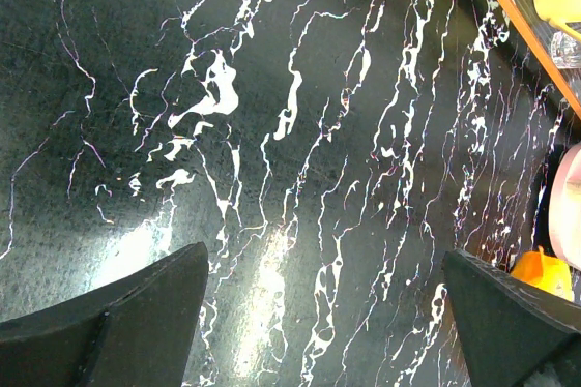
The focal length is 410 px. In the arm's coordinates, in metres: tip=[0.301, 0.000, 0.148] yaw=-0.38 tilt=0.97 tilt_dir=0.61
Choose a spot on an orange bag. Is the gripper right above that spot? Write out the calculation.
Orange bag: pixel (544, 271)
Spot straight below the gripper: (191, 213)
Error right in the picture ≈ 0.399 m
Error up in the picture ≈ -0.093 m
Picture right, in the arm's axes = (cos(yaw), sin(yaw)) = (cos(-0.38), sin(-0.38)) = (0.929, -0.371)
Picture up, in the arm's axes = (-sin(yaw), cos(yaw)) = (0.371, 0.929)
Move = error right · picture right + error up · picture up = 0.399 · (0.929, -0.371) + (-0.093) · (0.371, 0.929) = (0.336, -0.234) m
Goal = tip + move = (0.301, 0.000) + (0.336, -0.234) = (0.637, -0.234) m
Length of the move = √(0.336² + (-0.234)²) = 0.409 m
Lined up (within 0.02 m)? 0.409 ≥ 0.02, so no
